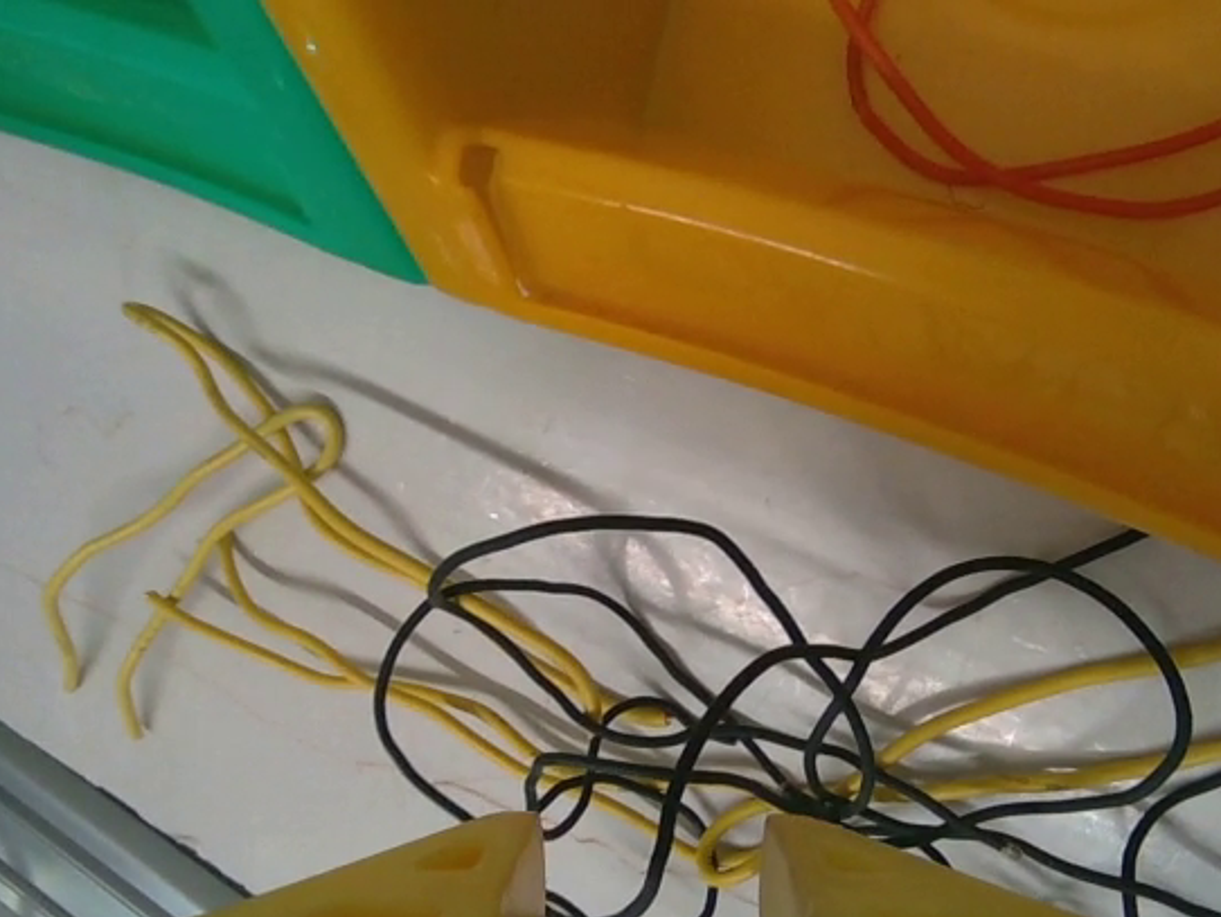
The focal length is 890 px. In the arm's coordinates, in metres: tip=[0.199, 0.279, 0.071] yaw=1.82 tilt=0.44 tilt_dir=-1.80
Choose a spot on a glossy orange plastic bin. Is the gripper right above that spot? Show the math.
Glossy orange plastic bin: pixel (640, 174)
Where the gripper would land: (787, 662)
Gap right in the image ≈ -0.006 m
Gap up in the image ≈ 0.070 m
Image right, in the arm's axes = (cos(yaw), sin(yaw)) = (cos(1.82), sin(1.82)) = (-0.247, 0.969)
Image up, in the arm's axes = (-sin(yaw), cos(yaw)) = (-0.969, -0.247)
Move = gap right × image right + gap up × image up = -0.006 × (-0.247, 0.969) + 0.070 × (-0.969, -0.247) = (-0.066, -0.023) m
New position = tip + move = (0.199, 0.279) + (-0.066, -0.023) = (0.133, 0.256) m
Distance to move = √((-0.066)² + (-0.023)²) = 0.070 m
Lined up (within 0.02 m)? 0.070 ≥ 0.02, so no
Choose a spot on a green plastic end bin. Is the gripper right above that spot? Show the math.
Green plastic end bin: pixel (181, 91)
Where the gripper would land: (787, 662)
Gap right in the image ≈ -0.070 m
Gap up in the image ≈ 0.083 m
Image right, in the arm's axes = (cos(yaw), sin(yaw)) = (cos(1.82), sin(1.82)) = (-0.247, 0.969)
Image up, in the arm's axes = (-sin(yaw), cos(yaw)) = (-0.969, -0.247)
Move = gap right × image right + gap up × image up = -0.070 × (-0.247, 0.969) + 0.083 × (-0.969, -0.247) = (-0.063, -0.088) m
New position = tip + move = (0.199, 0.279) + (-0.063, -0.088) = (0.136, 0.191) m
Distance to move = √((-0.063)² + (-0.088)²) = 0.108 m
Lined up (within 0.02 m)? 0.108 ≥ 0.02, so no
